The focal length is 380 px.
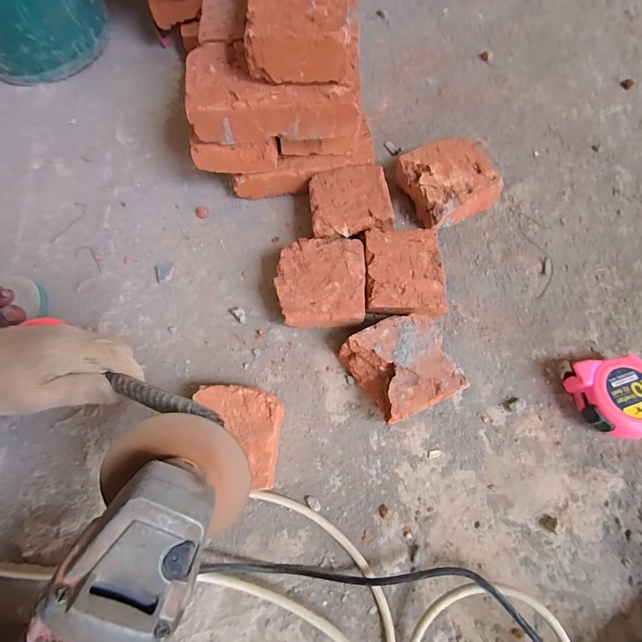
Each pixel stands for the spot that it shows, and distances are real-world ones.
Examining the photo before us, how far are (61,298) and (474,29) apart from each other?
29.11 inches

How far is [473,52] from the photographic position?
1.985 ft

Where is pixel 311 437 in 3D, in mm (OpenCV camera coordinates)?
(-11, 134, 441)

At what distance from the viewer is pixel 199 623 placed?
380 millimetres

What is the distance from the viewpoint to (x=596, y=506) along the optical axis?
400 millimetres

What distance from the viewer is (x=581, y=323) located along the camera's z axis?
1.538 feet

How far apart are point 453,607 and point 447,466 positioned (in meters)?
0.133

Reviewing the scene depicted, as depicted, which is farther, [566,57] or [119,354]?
[566,57]

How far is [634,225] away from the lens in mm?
504

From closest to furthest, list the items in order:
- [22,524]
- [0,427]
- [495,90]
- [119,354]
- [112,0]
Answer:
1. [119,354]
2. [22,524]
3. [0,427]
4. [495,90]
5. [112,0]

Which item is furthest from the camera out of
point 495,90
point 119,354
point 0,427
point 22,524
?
point 495,90

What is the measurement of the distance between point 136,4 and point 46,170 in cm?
36.5

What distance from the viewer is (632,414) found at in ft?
1.283

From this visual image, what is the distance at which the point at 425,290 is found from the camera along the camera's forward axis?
1.453 feet

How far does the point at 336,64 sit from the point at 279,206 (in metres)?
0.202

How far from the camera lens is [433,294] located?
1.445ft

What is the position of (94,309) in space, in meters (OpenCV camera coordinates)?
(-0.291, -0.015, 0.493)

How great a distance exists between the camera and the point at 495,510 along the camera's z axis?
1.345ft

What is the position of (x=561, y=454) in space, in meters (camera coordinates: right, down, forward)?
(0.264, 0.146, 0.420)

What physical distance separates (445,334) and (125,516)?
389 mm

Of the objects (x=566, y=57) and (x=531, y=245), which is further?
(x=566, y=57)

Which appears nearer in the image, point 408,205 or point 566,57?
point 408,205

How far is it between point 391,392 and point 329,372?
8.9 centimetres
